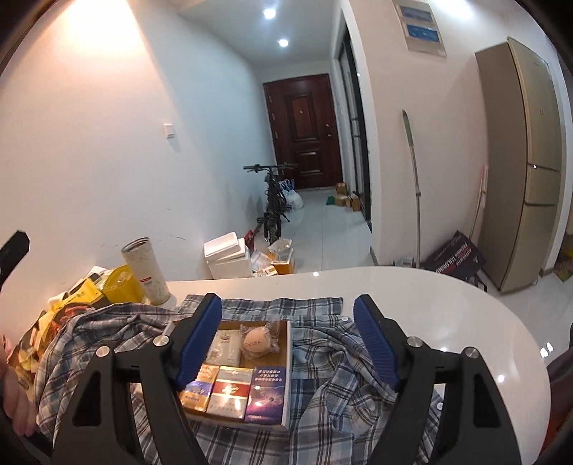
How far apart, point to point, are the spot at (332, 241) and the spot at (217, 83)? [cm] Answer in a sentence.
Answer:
Between the spot at (332, 241) and the spot at (217, 83), the distance is 201cm.
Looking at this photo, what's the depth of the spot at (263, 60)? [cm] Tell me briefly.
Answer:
The spot at (263, 60) sits 268cm from the camera.
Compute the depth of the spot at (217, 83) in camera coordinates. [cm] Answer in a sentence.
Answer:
The range from the camera to the spot at (217, 83) is 170cm.
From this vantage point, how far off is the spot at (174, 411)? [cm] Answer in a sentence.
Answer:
From the viewpoint of this photo, the spot at (174, 411) is 4cm away.
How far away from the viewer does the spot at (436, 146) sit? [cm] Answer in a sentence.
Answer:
The distance between the lens and the spot at (436, 146) is 112cm.
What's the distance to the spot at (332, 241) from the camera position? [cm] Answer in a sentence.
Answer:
The picture puts the spot at (332, 241) at a depth of 222cm.
